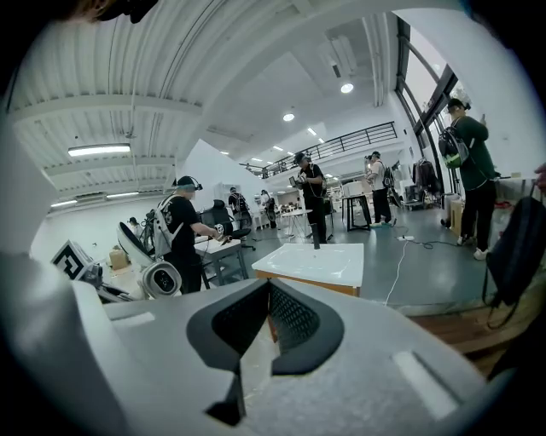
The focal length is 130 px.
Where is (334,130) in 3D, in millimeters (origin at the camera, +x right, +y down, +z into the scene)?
(3090, -4142, 5252)

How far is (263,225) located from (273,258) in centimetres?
419.2

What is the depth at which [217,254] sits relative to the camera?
4.160ft

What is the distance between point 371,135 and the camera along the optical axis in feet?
13.69

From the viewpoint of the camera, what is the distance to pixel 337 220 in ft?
12.12

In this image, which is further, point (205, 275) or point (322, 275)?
point (205, 275)

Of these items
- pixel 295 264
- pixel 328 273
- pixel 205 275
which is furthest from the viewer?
pixel 205 275

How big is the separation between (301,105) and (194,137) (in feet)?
19.49

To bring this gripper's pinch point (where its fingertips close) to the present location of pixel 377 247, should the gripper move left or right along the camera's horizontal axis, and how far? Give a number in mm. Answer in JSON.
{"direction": "right", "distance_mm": 1503}

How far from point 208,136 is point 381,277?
28.002 feet

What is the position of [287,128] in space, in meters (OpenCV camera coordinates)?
(0.868, -4.873, 6.354)

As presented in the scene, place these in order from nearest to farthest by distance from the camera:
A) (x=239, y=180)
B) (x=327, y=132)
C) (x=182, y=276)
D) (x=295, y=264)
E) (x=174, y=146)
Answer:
(x=295, y=264)
(x=182, y=276)
(x=174, y=146)
(x=239, y=180)
(x=327, y=132)

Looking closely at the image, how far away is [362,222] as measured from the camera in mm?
2891

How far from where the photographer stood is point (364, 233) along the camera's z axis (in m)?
2.12

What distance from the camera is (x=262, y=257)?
2082 millimetres

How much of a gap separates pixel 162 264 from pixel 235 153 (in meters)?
9.56

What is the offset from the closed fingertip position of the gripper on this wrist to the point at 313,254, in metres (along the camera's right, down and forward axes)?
(0.269, 0.190, 0.656)

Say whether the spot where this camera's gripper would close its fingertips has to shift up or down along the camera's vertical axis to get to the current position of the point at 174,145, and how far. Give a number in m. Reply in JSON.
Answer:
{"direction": "up", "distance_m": 1.559}

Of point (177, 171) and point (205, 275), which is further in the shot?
point (177, 171)

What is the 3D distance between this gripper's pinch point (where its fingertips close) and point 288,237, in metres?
3.04

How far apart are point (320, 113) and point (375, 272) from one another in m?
6.95

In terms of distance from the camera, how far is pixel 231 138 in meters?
6.79

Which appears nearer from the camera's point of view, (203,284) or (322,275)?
(322,275)

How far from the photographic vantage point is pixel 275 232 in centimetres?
394.9

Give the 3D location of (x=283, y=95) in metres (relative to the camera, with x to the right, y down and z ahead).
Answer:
(0.517, -5.092, 4.291)

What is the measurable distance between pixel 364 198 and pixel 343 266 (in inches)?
92.95

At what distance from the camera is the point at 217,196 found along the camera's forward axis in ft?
11.94
